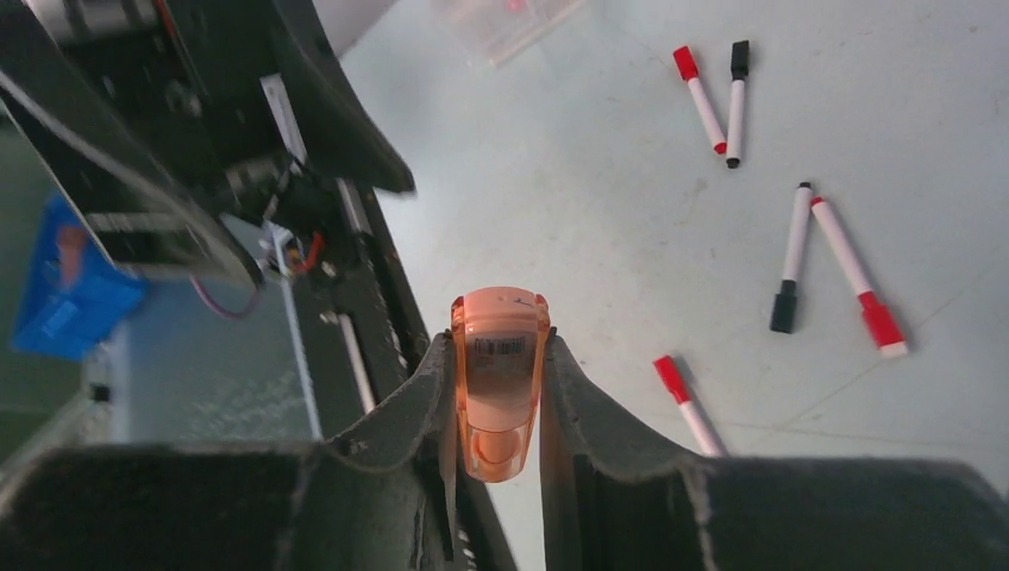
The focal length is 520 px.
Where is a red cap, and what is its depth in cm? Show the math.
Position in the image: (666, 371)
Endpoints: (660, 358), (684, 401)
Size in the image = sqrt((684 - 660)**2 + (401 - 358)**2) = 49 px
Actual size ~ 3.3 cm
Depth = focal length * actual size / size in the image = 520 * 3.3 / 49 = 35.0 cm
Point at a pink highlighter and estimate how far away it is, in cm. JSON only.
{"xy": [499, 314], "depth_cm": 13.0}
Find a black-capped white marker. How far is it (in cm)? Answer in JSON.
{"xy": [740, 48], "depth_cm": 39.3}
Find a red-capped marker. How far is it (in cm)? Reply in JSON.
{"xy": [684, 58], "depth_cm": 41.7}
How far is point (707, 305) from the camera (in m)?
0.361
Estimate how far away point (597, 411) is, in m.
0.090
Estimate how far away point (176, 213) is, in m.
0.186
